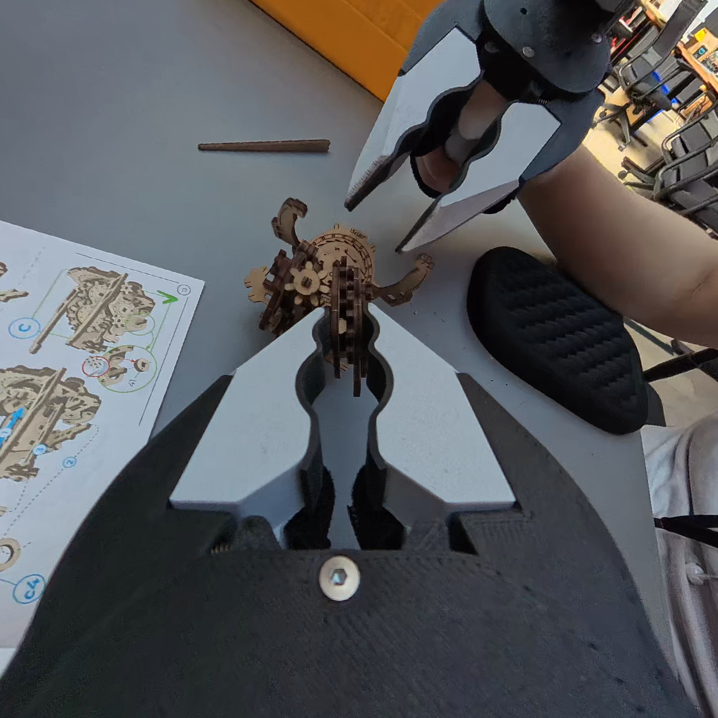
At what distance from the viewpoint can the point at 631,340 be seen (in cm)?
32.8

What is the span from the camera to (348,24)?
0.300 metres

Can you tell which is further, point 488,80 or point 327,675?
point 488,80

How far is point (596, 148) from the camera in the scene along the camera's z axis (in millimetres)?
3200

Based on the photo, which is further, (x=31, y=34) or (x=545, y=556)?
(x=31, y=34)

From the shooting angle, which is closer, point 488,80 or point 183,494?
point 183,494

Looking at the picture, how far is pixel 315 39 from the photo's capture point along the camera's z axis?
31.9 centimetres

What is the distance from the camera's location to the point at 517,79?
168 mm

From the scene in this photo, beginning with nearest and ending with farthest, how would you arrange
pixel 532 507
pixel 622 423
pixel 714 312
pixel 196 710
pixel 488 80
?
pixel 196 710 < pixel 532 507 < pixel 488 80 < pixel 622 423 < pixel 714 312

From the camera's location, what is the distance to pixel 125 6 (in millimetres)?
237

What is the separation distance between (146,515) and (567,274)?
0.391 metres

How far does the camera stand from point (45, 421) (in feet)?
0.434

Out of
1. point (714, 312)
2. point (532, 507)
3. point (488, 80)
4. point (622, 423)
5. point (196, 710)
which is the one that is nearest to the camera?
point (196, 710)

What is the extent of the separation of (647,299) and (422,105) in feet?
0.970

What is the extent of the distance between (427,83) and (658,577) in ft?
1.107

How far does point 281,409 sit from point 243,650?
4.6cm

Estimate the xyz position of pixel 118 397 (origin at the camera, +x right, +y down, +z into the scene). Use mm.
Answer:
(-105, 16, 147)

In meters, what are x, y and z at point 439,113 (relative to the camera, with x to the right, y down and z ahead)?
(0.040, -0.124, 0.166)

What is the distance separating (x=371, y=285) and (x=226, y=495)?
112mm

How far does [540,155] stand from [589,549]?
0.170 meters

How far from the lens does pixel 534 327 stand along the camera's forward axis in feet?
0.895

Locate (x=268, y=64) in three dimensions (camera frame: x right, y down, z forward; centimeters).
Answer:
(-8.1, -26.4, 28.7)

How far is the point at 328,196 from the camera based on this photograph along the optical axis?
10.03 inches
